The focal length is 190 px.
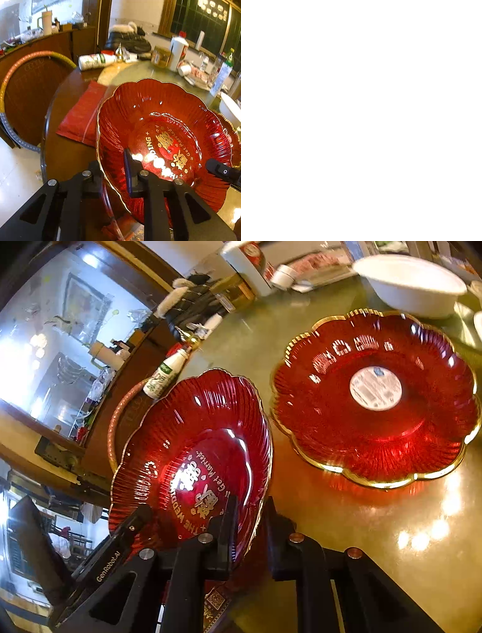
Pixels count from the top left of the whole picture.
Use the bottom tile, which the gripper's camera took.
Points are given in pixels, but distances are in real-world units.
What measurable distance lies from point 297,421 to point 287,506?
0.252ft

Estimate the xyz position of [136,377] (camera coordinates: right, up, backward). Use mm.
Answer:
(-652, 383, -1053)

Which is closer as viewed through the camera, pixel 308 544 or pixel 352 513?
pixel 308 544

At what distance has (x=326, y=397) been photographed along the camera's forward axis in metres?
0.142

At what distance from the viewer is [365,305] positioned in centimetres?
17.8

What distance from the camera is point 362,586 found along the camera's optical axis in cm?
4.2

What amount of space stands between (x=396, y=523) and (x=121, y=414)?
3.924ft

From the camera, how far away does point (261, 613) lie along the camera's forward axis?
118 millimetres

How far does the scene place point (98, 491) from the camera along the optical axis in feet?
2.946

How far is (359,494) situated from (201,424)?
162 millimetres

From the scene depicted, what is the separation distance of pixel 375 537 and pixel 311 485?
0.235 feet

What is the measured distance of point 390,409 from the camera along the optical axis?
107 millimetres

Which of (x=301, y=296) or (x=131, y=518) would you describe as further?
(x=301, y=296)

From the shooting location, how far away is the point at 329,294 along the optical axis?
25.2 cm

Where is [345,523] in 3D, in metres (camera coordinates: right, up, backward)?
(0.080, -0.066, -0.122)

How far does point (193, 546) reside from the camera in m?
0.069

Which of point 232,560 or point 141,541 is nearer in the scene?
point 232,560

